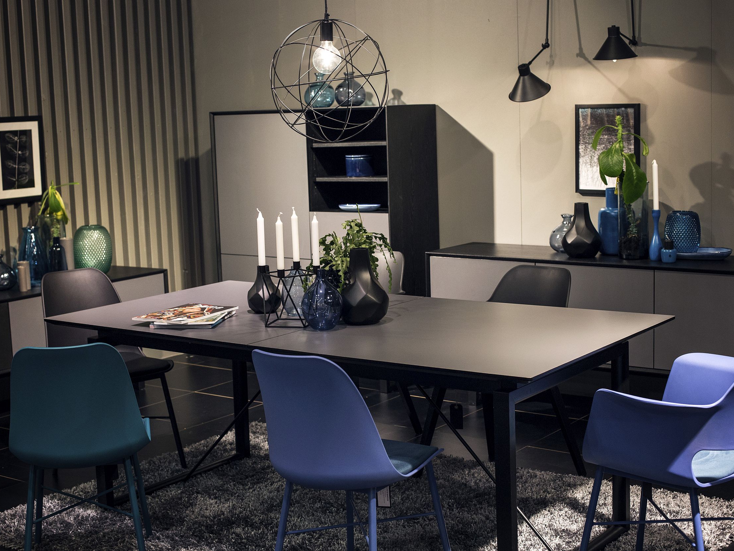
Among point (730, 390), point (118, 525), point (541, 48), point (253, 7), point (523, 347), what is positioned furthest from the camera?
point (253, 7)

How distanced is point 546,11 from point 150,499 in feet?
11.9

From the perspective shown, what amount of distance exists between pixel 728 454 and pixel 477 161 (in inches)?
130

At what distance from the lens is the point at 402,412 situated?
16.4 feet

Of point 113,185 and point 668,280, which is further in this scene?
point 113,185

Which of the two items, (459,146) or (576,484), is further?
(459,146)

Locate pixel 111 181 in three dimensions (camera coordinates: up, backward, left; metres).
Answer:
(0.67, -6.30, 1.83)

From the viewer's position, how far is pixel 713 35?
4848mm

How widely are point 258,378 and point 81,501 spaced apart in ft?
3.88

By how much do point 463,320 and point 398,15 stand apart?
3.21 meters

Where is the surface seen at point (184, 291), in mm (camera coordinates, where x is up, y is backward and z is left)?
(-76, -4303, 889)

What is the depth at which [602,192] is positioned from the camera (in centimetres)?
534

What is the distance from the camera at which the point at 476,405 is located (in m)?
5.08

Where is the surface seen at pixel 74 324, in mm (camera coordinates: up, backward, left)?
(-202, -3623, 1204)

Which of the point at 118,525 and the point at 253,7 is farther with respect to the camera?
the point at 253,7

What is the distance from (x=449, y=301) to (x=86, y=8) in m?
3.70

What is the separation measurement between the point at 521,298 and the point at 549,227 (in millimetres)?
1497

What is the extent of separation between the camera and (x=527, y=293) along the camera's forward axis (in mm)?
4208

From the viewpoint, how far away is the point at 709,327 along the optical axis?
459 cm

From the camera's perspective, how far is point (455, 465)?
13.3ft

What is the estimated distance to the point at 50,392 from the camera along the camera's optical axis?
2.93 meters

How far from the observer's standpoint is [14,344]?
512 cm

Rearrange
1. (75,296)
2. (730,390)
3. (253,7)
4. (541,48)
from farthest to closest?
(253,7) → (541,48) → (75,296) → (730,390)
